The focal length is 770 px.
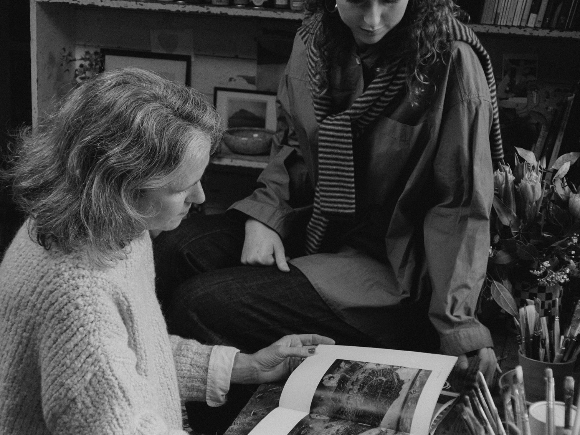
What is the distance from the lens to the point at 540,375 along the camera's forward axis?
122cm

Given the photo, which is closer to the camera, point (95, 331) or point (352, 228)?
point (95, 331)

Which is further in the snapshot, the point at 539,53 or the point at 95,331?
the point at 539,53

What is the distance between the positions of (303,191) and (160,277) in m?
0.39

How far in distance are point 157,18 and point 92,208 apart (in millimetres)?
1952

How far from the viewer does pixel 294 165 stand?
6.02 ft

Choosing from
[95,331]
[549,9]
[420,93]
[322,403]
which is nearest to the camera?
[95,331]

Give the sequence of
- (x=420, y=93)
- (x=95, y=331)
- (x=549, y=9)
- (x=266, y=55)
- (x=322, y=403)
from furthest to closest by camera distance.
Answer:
(x=266, y=55)
(x=549, y=9)
(x=420, y=93)
(x=322, y=403)
(x=95, y=331)

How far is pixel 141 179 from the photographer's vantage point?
1.06 metres

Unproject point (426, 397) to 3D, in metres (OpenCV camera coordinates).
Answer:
(0.20, 0.26, 1.10)

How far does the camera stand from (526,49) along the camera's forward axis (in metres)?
2.58

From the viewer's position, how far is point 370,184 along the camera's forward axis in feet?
5.45

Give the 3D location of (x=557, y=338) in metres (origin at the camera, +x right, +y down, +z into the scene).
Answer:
(0.44, 0.20, 1.25)

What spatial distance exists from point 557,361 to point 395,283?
0.44m

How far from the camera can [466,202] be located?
4.88 feet

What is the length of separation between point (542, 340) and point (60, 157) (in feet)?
2.65

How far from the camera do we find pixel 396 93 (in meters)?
1.58

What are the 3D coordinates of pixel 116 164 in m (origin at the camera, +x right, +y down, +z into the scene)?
(-0.23, -0.07, 1.03)

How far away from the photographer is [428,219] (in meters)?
1.55

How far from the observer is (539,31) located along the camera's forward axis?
2.21m

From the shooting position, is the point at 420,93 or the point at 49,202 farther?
the point at 420,93

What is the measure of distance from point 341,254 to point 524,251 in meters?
0.39

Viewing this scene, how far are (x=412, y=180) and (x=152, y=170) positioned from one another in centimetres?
68
